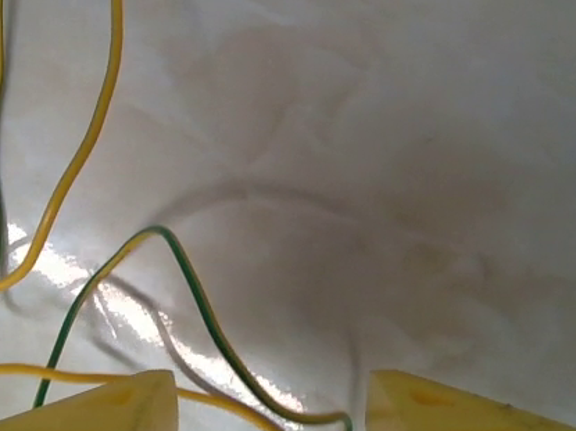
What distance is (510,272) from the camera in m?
0.11

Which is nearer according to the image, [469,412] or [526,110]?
[469,412]

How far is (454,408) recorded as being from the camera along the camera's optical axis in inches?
3.03

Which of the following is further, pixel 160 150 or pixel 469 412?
pixel 160 150

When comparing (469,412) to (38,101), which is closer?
(469,412)

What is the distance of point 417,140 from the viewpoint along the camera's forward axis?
10.5 cm

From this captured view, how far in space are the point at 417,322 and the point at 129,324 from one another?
0.199ft

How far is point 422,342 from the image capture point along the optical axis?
0.11 m

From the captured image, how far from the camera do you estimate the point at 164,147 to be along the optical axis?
10.9cm

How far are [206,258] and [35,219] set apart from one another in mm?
38

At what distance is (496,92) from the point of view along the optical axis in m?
0.10

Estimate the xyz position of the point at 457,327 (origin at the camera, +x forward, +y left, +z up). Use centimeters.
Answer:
(11.2, -3.4, -2.3)

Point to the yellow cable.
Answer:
(118, 20)

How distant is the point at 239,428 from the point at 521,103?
8.9cm

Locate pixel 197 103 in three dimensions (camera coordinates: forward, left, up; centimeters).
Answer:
(10.7, 1.8, 2.2)

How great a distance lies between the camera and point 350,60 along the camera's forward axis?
0.10m

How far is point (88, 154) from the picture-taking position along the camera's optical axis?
111 millimetres
